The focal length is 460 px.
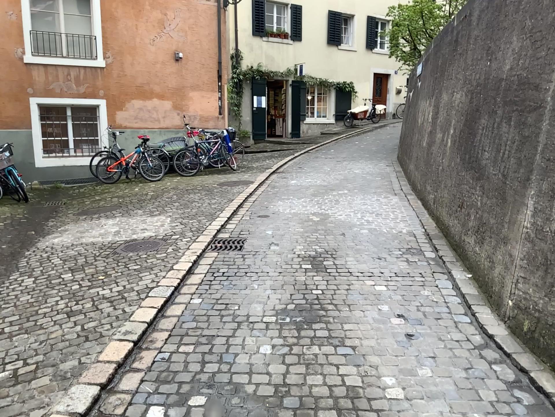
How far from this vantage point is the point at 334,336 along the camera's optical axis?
2961mm

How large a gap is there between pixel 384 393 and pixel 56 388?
171 cm

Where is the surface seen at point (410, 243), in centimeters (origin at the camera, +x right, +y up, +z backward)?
(144, -36, -484)

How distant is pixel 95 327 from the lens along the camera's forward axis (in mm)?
3084

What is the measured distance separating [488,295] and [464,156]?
1.71 meters

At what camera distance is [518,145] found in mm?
3178

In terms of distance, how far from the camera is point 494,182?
3590 millimetres

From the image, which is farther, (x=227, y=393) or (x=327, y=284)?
(x=327, y=284)

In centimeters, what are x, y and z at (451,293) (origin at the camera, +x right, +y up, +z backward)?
(138, -65, -356)

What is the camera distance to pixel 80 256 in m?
4.83

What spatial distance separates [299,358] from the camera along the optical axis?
272cm

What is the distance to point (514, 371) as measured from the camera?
8.42 feet

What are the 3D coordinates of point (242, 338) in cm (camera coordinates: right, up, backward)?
(-19, -84, -297)

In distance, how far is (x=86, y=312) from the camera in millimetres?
3348

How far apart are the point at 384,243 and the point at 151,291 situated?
2450mm

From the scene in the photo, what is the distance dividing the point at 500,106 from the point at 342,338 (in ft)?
7.40

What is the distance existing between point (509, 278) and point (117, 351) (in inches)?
101

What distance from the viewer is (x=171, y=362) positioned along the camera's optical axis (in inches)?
107

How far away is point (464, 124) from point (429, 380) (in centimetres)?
313
